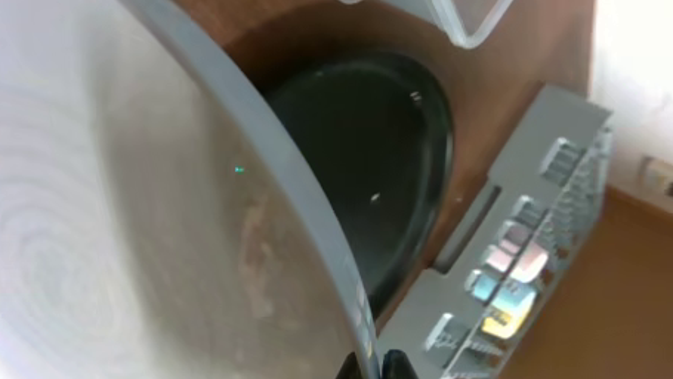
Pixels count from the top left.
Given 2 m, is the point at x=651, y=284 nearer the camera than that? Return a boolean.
true
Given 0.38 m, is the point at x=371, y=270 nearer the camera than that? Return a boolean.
false
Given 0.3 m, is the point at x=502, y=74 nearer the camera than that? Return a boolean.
false
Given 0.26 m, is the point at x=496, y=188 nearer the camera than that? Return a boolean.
false
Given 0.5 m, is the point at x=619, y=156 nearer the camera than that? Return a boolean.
false
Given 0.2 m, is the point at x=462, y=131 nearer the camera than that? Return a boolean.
false
